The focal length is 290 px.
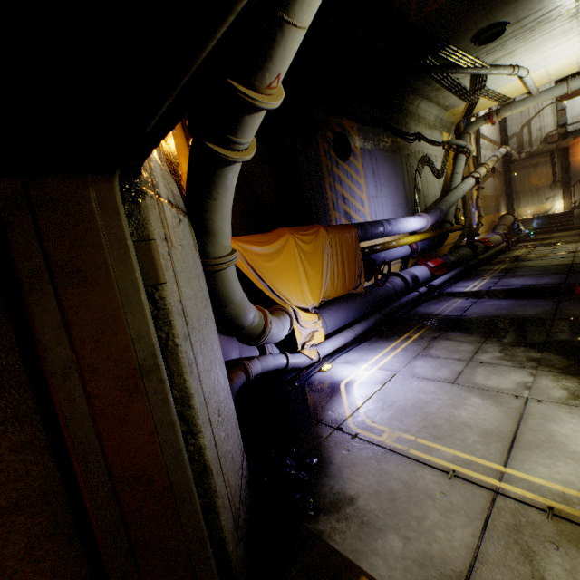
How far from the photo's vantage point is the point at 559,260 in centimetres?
1009

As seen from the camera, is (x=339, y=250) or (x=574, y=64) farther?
(x=574, y=64)

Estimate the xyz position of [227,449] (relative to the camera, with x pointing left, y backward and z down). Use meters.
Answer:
(0.43, -2.01, 1.11)

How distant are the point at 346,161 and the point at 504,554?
888 centimetres

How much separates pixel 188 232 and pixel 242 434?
8.40ft

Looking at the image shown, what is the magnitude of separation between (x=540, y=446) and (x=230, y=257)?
314 cm

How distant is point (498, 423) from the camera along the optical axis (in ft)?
9.40

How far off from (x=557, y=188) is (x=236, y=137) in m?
29.3

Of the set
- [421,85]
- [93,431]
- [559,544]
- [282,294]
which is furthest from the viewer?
[421,85]

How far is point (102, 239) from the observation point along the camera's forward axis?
1.07m

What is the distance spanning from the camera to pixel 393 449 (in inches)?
110

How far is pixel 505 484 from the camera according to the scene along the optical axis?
2.22 metres

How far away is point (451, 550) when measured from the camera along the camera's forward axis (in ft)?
6.04

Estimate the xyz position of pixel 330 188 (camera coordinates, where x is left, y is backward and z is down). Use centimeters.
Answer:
(-113, -816, -287)

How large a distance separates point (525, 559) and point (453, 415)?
146 cm

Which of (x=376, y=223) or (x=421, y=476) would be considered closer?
(x=421, y=476)

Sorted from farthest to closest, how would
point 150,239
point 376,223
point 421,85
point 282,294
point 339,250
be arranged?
point 421,85 → point 376,223 → point 339,250 → point 282,294 → point 150,239

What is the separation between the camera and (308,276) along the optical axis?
5.50 m

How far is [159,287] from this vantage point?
4.11 ft

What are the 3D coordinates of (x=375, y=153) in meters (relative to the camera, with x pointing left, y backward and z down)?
(-2.93, -9.92, -4.67)

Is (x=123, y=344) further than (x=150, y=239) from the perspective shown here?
No

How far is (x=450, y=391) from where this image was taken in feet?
11.7

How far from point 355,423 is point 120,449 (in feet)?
9.04
